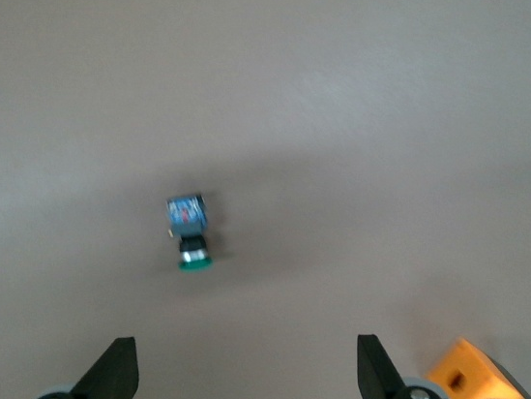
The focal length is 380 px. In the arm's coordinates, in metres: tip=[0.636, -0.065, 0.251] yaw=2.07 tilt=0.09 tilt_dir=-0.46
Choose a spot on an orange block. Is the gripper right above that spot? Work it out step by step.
Orange block: at (468, 376)
Where the gripper would land: (277, 221)
Gap right in the picture ≈ 0.195 m
Gap up in the picture ≈ -0.151 m
Picture right, in the arm's axes = (cos(yaw), sin(yaw)) = (cos(2.07), sin(2.07)) = (-0.479, 0.878)
Picture up, in the arm's axes = (-sin(yaw), cos(yaw)) = (-0.878, -0.479)
Move = gap right * picture right + gap up * picture up = 0.195 * (-0.479, 0.878) + (-0.151) * (-0.878, -0.479) = (0.039, 0.244) m
Target = tip + move = (0.636, -0.065) + (0.039, 0.244) = (0.675, 0.179) m
Distance to move = sqrt(0.039^2 + 0.244^2) = 0.247 m
Lined up (within 0.02 m)? 0.247 >= 0.02, so no
